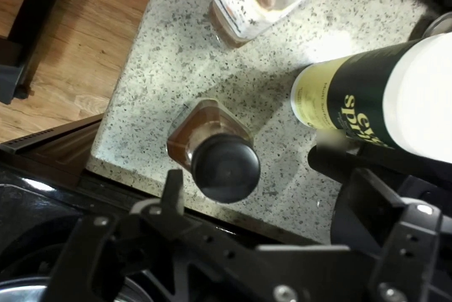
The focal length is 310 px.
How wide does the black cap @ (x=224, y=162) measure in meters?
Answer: 0.038
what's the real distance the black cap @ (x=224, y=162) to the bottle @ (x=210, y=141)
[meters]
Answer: 0.015
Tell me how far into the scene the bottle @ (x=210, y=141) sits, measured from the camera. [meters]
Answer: 0.175
